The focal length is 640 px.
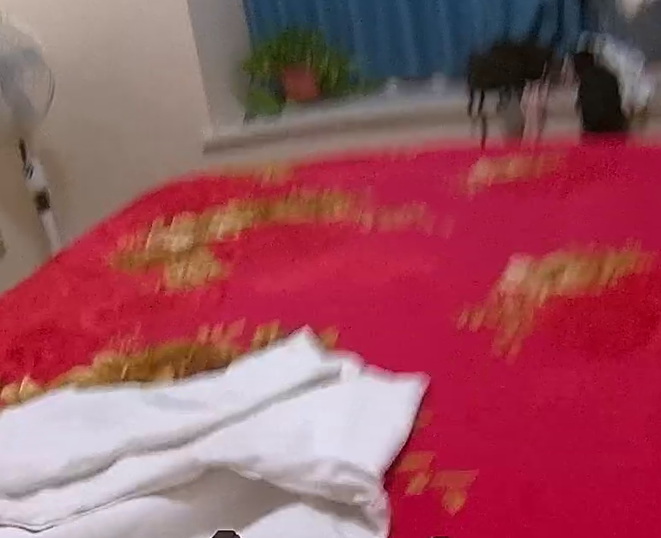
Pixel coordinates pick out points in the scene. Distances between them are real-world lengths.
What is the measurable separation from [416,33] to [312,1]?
44.0 cm

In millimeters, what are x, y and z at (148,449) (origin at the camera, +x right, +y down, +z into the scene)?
(-148, 142, 490)

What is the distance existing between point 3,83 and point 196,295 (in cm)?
142.2

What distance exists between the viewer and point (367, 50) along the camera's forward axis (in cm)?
254.8

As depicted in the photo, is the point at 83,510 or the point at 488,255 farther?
the point at 488,255

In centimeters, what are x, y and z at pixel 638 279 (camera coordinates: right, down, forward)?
(36.4, 0.0, 70.6)

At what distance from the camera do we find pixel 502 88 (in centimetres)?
194.7

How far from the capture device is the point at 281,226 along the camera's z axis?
3.572 feet

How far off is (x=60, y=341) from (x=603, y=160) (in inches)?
43.19

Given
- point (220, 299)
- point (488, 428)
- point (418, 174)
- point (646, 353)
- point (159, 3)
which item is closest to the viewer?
point (488, 428)

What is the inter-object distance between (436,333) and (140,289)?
47.3cm

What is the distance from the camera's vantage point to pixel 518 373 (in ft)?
1.79

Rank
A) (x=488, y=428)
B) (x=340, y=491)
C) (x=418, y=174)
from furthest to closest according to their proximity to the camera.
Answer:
(x=418, y=174)
(x=488, y=428)
(x=340, y=491)

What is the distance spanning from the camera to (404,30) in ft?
8.17

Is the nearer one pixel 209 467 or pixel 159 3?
pixel 209 467

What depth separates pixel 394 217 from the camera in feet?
3.44

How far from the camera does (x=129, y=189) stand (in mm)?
2190

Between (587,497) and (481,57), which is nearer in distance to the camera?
(587,497)

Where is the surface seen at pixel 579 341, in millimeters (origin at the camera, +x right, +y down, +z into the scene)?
(240, 63, 587)

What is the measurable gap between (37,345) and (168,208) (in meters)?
0.64

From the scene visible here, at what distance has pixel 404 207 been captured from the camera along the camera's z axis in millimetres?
1098

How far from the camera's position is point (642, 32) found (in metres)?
1.82

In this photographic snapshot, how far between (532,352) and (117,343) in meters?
0.48
